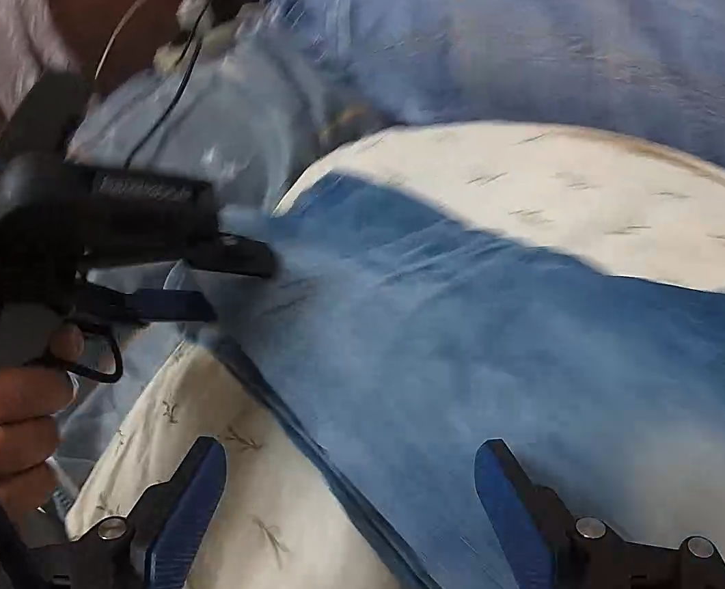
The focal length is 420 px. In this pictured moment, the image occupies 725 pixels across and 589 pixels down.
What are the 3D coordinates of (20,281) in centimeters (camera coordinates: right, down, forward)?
(-11.6, -0.7, 10.7)

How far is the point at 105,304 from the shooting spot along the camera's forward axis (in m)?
0.149

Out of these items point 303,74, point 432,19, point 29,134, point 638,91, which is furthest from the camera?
point 303,74

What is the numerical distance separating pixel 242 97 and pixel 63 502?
49.4 centimetres

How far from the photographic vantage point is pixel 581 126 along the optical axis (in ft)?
1.082

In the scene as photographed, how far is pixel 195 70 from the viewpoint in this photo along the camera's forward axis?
49.5 centimetres

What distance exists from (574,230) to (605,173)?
71mm

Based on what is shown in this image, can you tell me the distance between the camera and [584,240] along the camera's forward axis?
24.2 cm

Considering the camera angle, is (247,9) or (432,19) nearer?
(432,19)

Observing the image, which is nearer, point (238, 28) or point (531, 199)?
point (531, 199)

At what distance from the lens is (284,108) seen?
487 millimetres

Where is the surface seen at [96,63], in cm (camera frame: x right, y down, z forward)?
(-50.8, -46.9, 60.4)

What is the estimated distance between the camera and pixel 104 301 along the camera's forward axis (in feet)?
0.487

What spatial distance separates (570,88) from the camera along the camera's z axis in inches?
12.62

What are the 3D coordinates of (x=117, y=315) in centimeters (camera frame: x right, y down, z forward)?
(-10.4, 0.7, 15.6)

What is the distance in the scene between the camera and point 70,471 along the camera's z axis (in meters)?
0.258

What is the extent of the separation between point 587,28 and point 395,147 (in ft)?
0.735

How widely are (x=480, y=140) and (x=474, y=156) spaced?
0.026 m

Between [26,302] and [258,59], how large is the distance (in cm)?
51.9

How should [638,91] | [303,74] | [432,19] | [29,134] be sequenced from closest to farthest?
[29,134] → [638,91] → [432,19] → [303,74]

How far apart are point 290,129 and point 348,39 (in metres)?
0.141

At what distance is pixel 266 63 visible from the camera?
19.93 inches

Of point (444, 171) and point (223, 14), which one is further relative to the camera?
point (223, 14)
